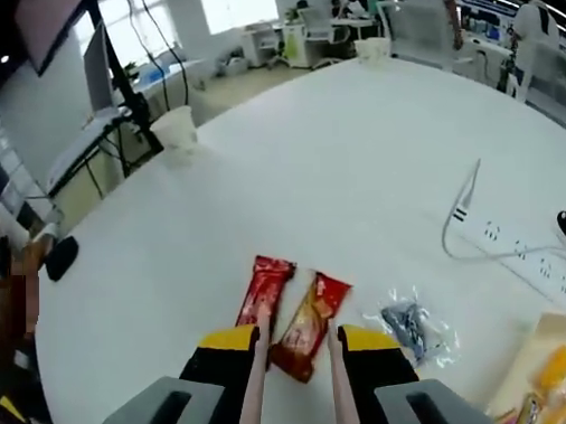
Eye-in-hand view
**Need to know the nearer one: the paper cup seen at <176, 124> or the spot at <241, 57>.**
paper cup seen at <176, 124>

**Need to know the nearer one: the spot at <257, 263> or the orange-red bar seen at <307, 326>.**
orange-red bar seen at <307, 326>

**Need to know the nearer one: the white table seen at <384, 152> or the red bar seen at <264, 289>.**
red bar

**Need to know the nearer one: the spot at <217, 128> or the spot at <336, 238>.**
spot at <336, 238>

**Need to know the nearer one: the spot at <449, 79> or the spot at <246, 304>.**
spot at <246, 304>

